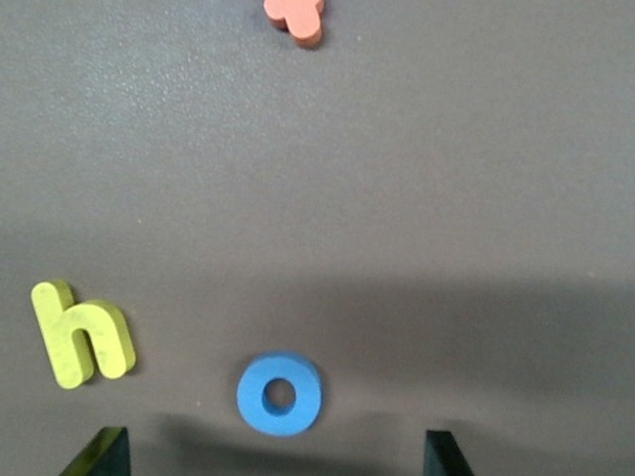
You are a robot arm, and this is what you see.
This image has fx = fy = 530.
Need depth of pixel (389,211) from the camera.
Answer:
158 mm
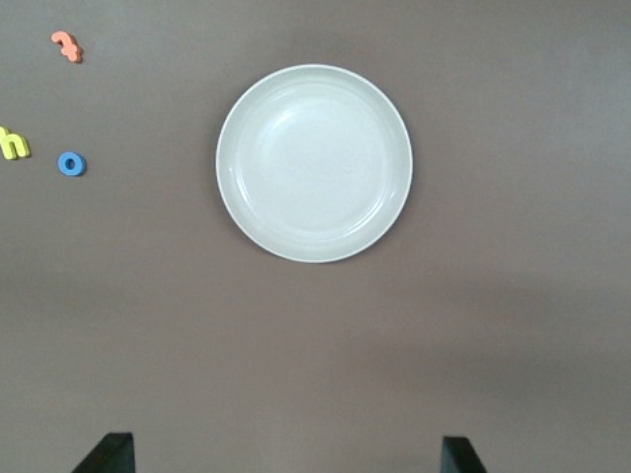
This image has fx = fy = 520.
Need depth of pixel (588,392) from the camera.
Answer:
597 mm
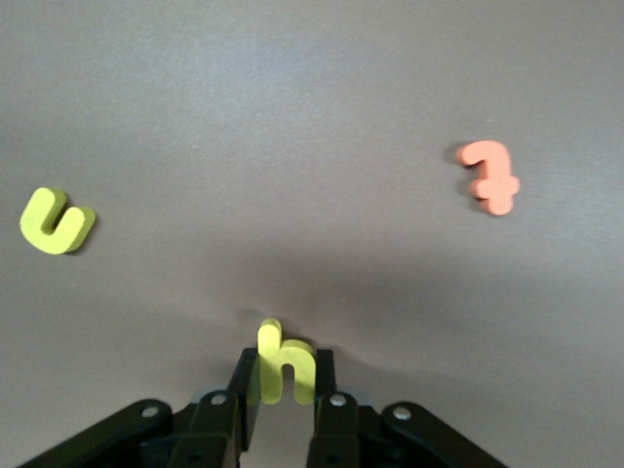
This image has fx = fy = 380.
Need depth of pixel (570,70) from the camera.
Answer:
152 mm
